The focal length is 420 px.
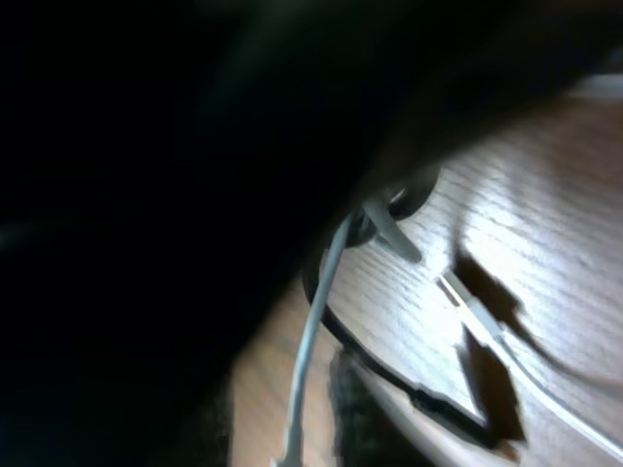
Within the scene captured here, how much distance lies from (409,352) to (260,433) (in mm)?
154

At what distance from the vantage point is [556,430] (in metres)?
0.15

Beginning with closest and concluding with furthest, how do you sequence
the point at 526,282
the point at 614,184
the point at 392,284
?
the point at 614,184, the point at 526,282, the point at 392,284

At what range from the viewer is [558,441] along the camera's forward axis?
148 millimetres

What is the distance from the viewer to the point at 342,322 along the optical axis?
0.20m

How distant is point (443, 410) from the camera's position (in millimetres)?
175

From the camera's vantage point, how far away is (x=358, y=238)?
0.17 m

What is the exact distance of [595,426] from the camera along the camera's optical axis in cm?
13.9

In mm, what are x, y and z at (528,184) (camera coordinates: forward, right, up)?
(128, 63, 14)

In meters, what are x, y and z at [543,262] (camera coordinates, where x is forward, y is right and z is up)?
(0.133, 0.069, -0.009)

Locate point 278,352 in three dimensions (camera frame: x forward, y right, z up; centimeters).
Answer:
(23.7, -1.9, -6.7)

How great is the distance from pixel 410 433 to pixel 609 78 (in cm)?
15.4

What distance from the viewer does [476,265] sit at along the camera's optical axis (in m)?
0.15

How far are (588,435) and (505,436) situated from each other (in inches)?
1.10

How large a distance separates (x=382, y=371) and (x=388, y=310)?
33 millimetres

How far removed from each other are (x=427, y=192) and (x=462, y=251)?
2.3 cm

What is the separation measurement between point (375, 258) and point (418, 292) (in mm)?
21

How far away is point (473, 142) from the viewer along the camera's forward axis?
0.14m

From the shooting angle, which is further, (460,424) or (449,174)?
(460,424)

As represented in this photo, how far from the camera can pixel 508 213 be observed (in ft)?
0.44

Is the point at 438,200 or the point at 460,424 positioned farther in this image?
the point at 460,424

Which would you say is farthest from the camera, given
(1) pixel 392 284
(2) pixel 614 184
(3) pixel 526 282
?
(1) pixel 392 284

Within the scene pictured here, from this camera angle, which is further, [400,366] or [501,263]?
[400,366]
